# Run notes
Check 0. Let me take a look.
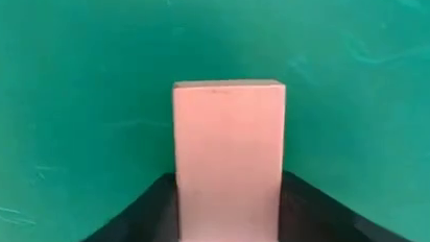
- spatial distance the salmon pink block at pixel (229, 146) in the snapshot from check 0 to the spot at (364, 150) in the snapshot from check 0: 5 cm.
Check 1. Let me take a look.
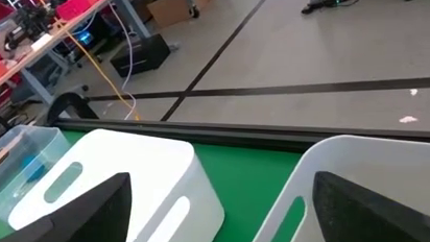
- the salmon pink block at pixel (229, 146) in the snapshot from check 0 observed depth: 9 cm.
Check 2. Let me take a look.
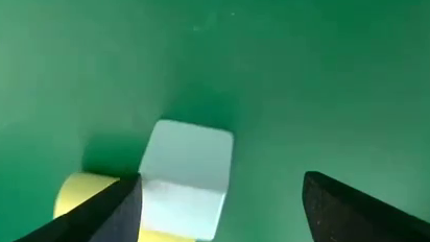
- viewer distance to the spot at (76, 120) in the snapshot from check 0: 10 cm.
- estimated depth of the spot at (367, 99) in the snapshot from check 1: 157 cm.
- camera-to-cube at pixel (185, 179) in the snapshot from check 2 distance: 11 cm.
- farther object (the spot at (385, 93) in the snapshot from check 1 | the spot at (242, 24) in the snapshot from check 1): The spot at (242, 24) in the snapshot from check 1.
